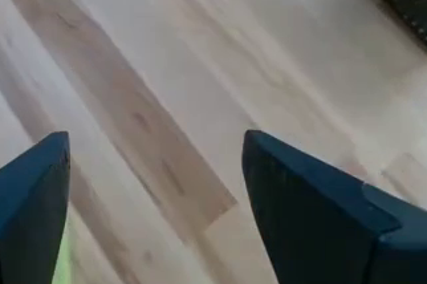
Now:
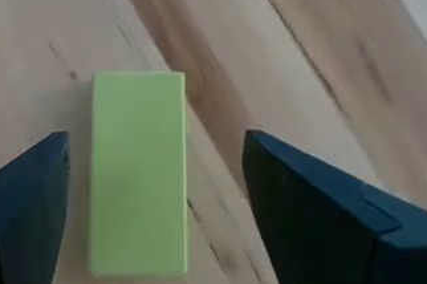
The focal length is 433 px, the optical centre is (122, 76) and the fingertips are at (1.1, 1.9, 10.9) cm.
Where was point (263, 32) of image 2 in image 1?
[109, 160]
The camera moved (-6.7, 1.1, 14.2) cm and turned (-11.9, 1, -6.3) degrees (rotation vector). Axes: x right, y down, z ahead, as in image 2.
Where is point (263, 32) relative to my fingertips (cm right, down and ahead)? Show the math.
Same point in image 1: (109, 160)
Lens distortion: small
Corrected for the turn = (109, 160) rotated by (11.9, -1, 6.3) degrees = (98, 67)
Parallax in x = 98 - 263 = -165 px
Pixels from centre = 98 - 122 = -24 px
Depth = (focal length · move right - pixels from centre · move ahead) / parallax = (433 · (-6.7) - (-24) · 14.2) / (-165) = (-2901.1 - (-340.8)) / (-165) = -2560.3 / (-165) = 15.5 cm
Right of the camera = (x - centre x) · depth / focal length = (263 - 122) · 15.5 / 433 = 5.0 cm
Down from the camera = (y - centre y) · depth / focal length = (32 - 76) · 15.5 / 433 = -1.6 cm
From the fingertips = (right, down, depth) - fingertips = (5.0, -1.6, 15.5) - (1.1, 1.9, 10.9) = (3.9, -3.5, 4.6) cm
Between the fingers? no
